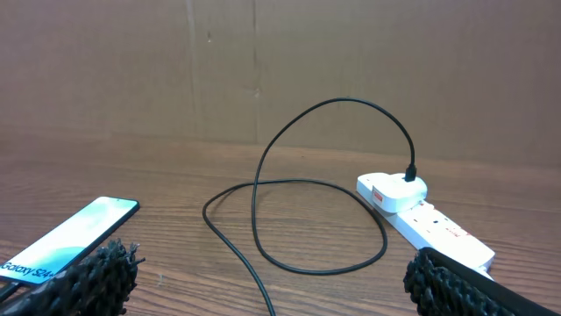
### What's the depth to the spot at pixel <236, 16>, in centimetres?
About 55.9 cm

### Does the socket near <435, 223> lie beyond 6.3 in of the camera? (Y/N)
Y

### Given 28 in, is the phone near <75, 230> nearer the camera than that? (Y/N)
Y

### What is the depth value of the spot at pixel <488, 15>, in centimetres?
About 48.0 cm

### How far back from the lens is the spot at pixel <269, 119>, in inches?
About 24.9 in

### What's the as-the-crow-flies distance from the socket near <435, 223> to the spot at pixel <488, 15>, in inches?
About 15.0 in

